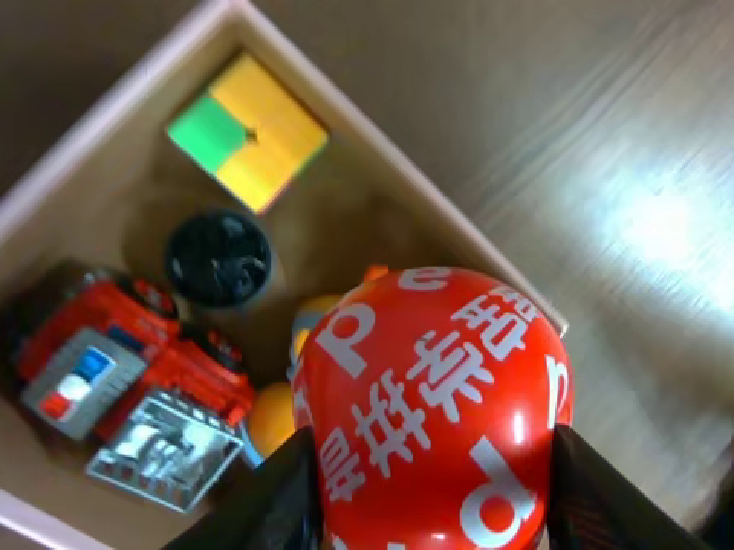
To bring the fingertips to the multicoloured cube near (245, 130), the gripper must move 8.5cm left, 3.4cm up and 15.2cm forward.
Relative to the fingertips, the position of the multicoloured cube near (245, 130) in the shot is higher.
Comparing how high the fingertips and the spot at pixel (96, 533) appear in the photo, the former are higher.
